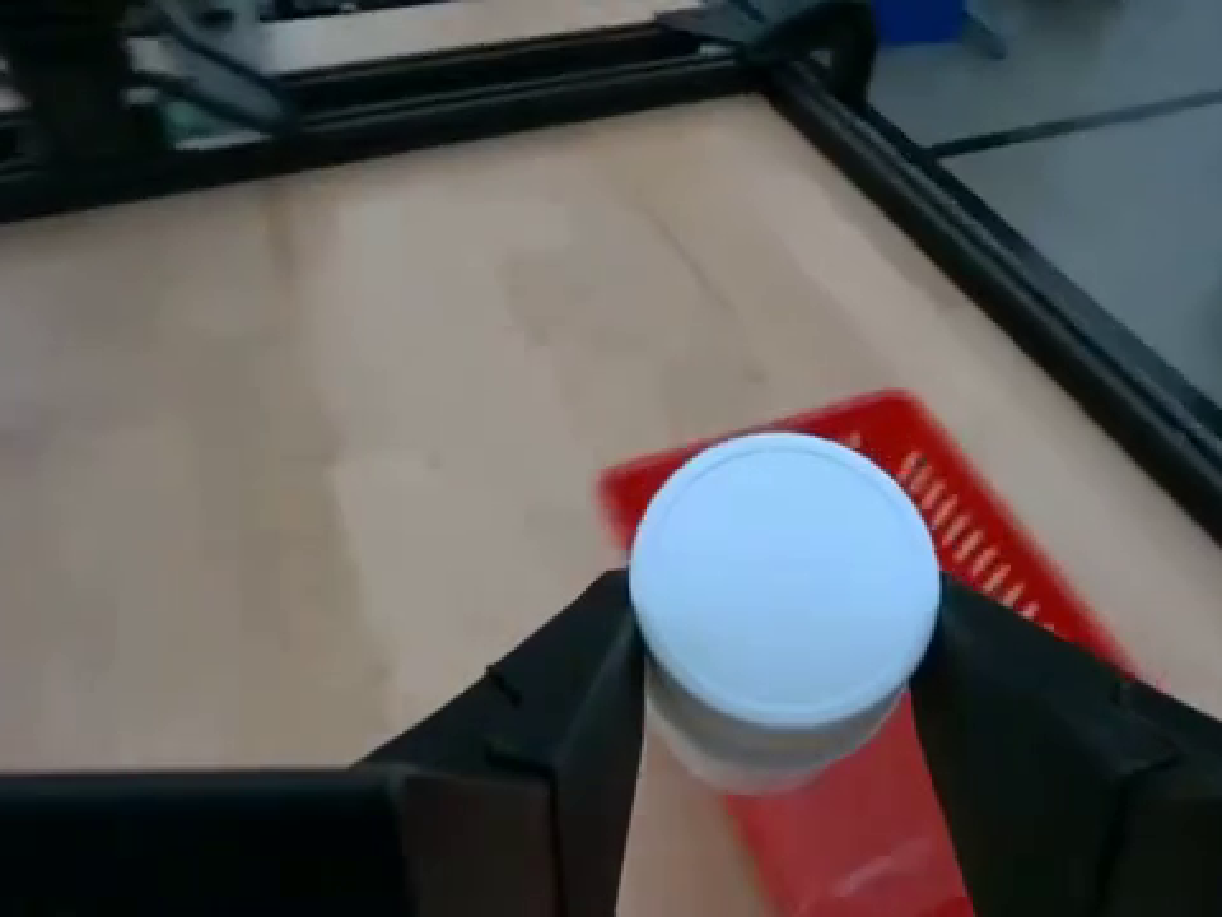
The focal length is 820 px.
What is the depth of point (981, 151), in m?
2.19
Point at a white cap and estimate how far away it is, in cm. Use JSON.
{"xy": [785, 582], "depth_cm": 9.1}
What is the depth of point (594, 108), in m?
0.48
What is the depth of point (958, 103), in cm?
235.6
